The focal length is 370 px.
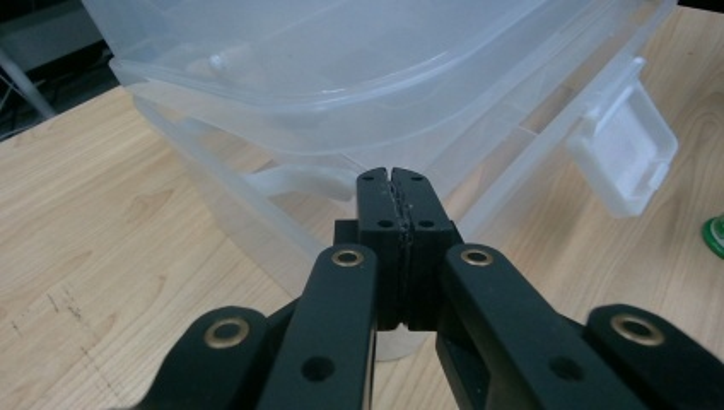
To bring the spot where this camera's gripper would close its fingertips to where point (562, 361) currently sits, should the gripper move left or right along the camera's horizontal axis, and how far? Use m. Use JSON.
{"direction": "right", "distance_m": 0.018}

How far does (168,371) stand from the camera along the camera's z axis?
5.2 cm

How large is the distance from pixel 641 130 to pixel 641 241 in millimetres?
75

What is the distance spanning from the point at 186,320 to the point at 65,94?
1.90 m

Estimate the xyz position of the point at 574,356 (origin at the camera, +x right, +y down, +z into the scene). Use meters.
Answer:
(0.030, 0.021, 0.051)

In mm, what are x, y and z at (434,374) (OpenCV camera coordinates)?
(37, 86, 187)

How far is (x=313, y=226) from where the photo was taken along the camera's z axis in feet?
0.82

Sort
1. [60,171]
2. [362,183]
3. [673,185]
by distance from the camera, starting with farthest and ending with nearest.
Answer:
[60,171] → [673,185] → [362,183]

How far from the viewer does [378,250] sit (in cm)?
8.6

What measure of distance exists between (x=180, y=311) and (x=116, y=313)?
0.04 m

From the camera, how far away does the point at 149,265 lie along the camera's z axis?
238 mm

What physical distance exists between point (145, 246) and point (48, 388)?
89 millimetres

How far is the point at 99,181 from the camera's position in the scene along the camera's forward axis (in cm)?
29.1

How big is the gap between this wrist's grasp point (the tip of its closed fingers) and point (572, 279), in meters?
0.16

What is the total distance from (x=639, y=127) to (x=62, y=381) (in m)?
0.34

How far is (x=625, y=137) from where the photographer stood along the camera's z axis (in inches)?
7.59

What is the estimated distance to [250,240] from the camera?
230 mm

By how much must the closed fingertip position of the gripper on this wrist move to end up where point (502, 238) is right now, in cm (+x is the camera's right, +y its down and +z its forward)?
(8.1, 1.9, 12.6)

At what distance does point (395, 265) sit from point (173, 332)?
0.18 m

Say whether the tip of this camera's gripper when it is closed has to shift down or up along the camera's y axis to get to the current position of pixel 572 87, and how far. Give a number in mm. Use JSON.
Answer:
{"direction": "up", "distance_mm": 112}

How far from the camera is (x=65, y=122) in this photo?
34.6cm

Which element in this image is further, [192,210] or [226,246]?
[192,210]

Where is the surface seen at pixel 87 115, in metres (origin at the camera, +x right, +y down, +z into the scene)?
(-0.262, -0.086, 0.351)

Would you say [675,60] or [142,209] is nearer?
[142,209]

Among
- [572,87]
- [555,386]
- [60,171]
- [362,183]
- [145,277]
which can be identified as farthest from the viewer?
[572,87]

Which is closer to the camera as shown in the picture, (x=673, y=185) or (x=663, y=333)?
(x=663, y=333)

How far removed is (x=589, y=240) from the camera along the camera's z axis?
0.23m
